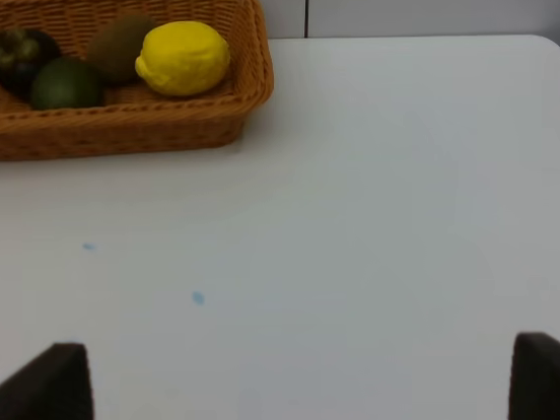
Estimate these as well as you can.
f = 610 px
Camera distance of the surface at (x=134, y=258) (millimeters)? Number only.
470
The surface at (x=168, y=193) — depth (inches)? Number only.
20.4
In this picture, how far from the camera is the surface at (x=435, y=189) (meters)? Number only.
0.519
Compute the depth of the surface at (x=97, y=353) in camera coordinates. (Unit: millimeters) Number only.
414
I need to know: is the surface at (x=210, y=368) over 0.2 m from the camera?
Yes.
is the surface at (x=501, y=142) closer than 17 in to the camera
No.
